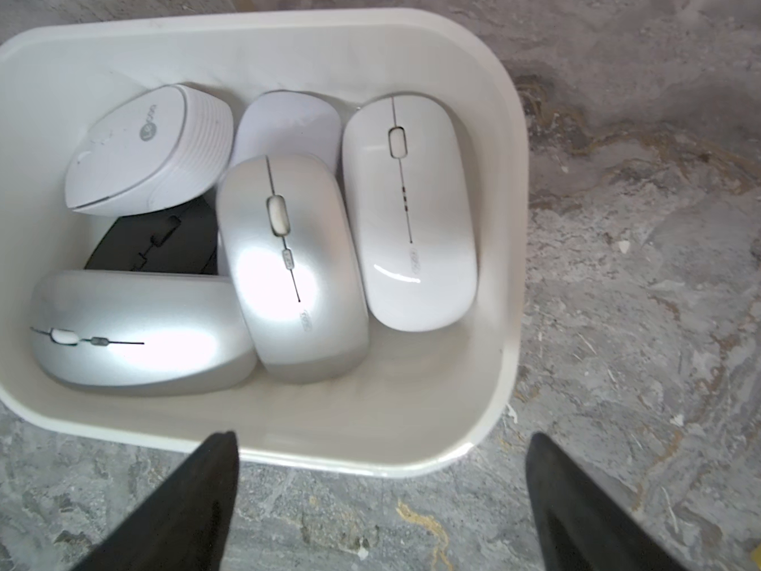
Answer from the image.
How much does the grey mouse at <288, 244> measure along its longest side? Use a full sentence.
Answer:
The longest visible dimension of the grey mouse at <288, 244> is 10.3 cm.
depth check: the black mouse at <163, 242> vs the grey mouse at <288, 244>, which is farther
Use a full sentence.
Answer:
As for the black mouse at <163, 242> and the grey mouse at <288, 244>, the farther away is the black mouse.
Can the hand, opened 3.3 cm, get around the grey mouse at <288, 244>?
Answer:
no
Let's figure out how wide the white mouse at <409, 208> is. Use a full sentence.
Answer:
The real width of the white mouse at <409, 208> is roughly 5.6 cm.
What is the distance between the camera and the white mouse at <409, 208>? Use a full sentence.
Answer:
Looking through the camera, the white mouse at <409, 208> is about 17.6 cm away.
